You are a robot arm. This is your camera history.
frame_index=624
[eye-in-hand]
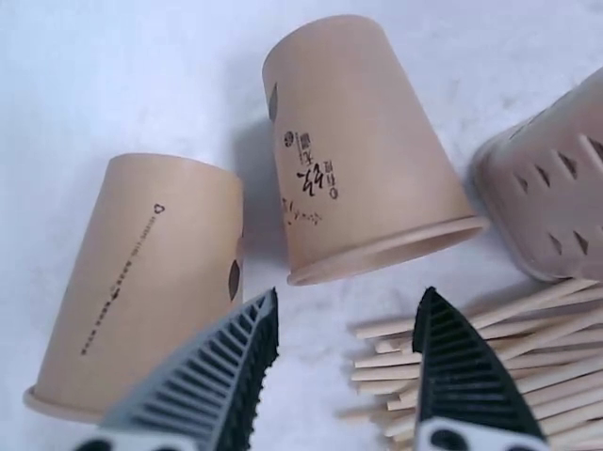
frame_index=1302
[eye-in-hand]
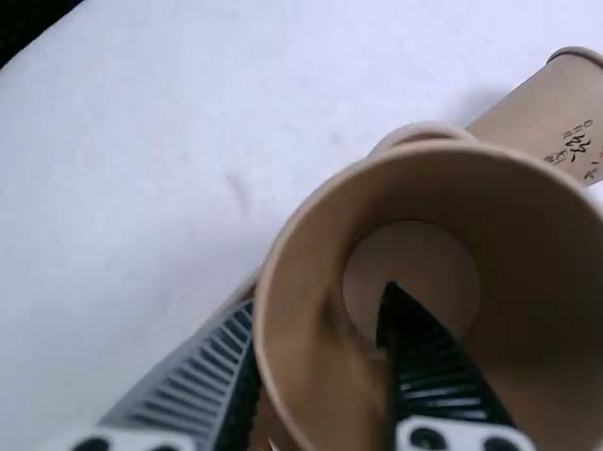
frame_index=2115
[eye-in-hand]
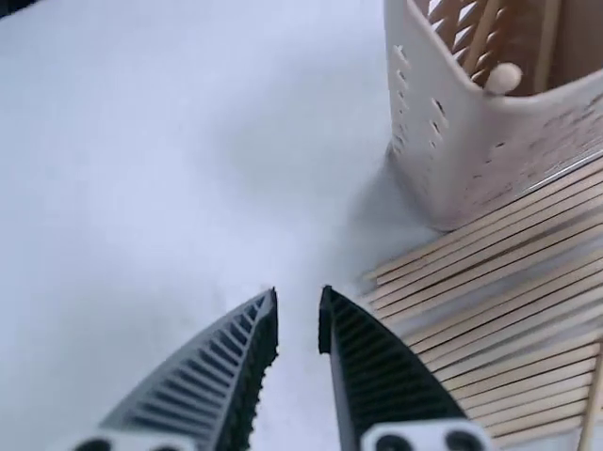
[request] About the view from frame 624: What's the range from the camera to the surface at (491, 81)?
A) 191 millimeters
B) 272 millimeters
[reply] A)
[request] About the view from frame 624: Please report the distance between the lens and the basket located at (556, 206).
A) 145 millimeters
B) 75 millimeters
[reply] A)
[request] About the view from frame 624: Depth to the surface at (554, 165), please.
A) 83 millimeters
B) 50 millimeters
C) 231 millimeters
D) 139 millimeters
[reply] D)
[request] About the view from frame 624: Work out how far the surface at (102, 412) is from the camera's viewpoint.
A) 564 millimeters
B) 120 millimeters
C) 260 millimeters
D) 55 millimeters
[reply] B)
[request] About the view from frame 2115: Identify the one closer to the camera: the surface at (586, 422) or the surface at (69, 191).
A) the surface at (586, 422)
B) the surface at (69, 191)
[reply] A)
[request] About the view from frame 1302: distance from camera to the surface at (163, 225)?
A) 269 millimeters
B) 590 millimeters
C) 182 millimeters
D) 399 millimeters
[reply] A)
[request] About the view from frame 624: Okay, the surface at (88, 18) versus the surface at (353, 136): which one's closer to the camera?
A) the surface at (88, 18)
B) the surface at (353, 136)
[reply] B)
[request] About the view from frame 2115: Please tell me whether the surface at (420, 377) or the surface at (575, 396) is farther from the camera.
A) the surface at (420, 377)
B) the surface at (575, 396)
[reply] B)
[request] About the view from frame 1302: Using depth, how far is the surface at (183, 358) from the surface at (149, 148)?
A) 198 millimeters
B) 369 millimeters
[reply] A)
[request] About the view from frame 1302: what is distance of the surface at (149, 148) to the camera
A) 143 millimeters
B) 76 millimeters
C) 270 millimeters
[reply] C)
